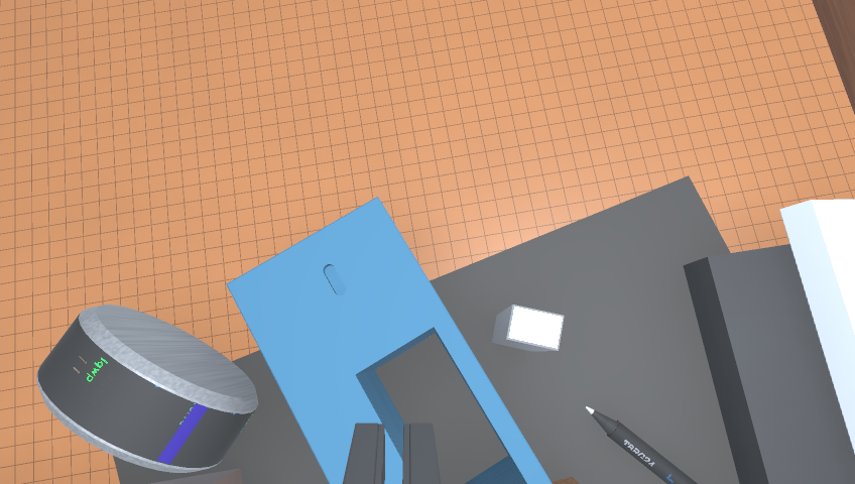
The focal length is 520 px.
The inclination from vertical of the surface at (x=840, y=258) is 63°.
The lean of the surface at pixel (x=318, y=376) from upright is 90°.
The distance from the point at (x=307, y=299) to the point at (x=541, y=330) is 0.098 m.
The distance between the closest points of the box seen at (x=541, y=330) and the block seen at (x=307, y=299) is 0.014 m.
